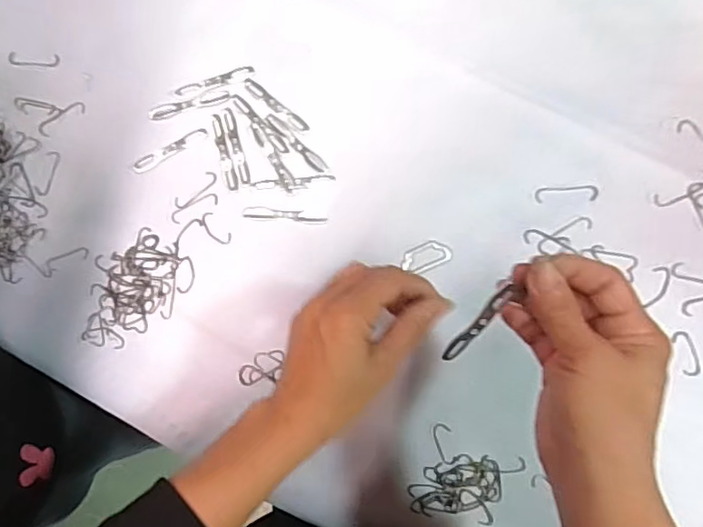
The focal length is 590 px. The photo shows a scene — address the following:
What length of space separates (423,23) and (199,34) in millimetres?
188

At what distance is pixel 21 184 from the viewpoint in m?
0.496

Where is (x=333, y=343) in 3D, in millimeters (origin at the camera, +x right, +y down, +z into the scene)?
(-12, 45, 329)

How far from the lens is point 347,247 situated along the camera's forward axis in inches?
19.40

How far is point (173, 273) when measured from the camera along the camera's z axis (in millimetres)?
489

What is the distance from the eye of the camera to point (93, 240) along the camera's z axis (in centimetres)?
49.2

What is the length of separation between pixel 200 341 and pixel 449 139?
263 mm

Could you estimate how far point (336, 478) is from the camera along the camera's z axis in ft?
1.485

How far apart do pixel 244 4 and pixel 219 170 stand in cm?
14.4

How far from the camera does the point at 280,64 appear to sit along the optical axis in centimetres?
51.8

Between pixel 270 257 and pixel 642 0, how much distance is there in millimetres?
341

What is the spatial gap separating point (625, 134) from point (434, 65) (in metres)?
0.155

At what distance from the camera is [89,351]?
469 mm

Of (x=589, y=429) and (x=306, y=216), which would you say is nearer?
(x=589, y=429)

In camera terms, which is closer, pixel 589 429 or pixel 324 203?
pixel 589 429

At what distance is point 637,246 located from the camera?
49.9cm

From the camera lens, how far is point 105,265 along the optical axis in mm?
487

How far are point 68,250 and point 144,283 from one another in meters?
0.078

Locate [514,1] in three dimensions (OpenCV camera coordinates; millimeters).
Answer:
(121, -202, 519)

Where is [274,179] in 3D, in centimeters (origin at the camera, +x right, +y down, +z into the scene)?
(-6.8, -6.9, 50.1)

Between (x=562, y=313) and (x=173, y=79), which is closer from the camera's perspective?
(x=562, y=313)
